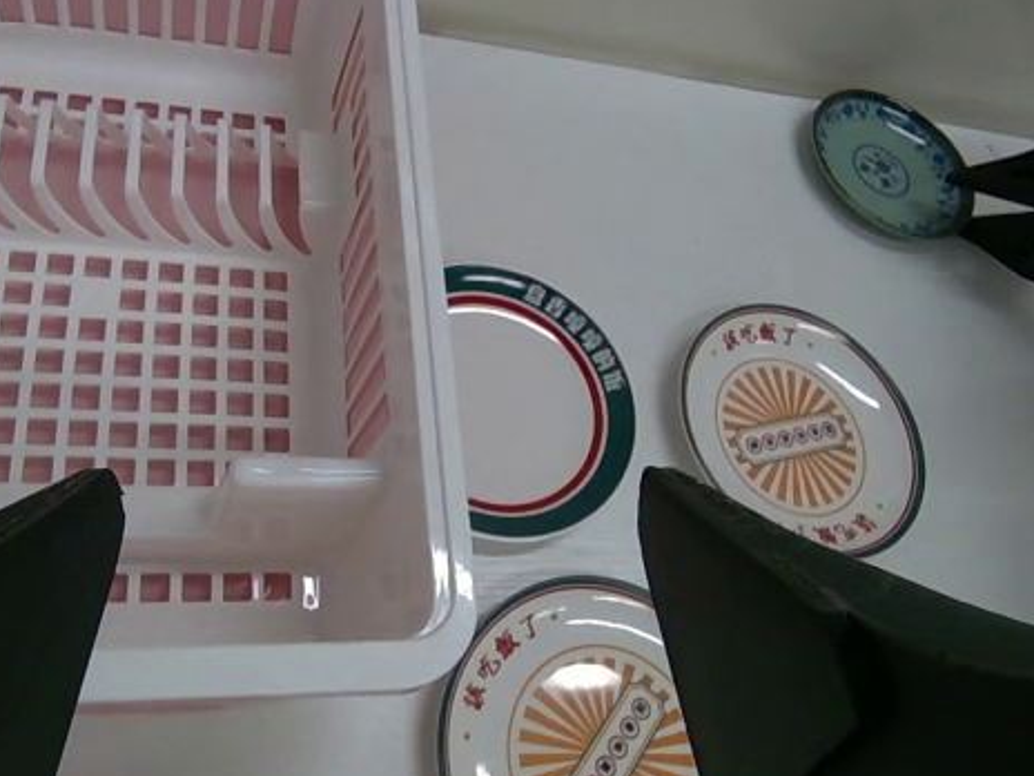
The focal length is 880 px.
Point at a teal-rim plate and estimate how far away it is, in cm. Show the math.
Pixel: (883, 157)
Edge pixels: (825, 99), (955, 230)
Size in pixels = √((955 − 825)² + (230 − 99)²) = 185 px
Real size ≈ 14.9 cm
Depth = focal length × real size / size in pixels = 880 × 14.9 / 185 = 70.9 cm
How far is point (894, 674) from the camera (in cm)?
7.3
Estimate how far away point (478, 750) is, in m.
0.436
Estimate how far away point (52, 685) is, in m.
0.123
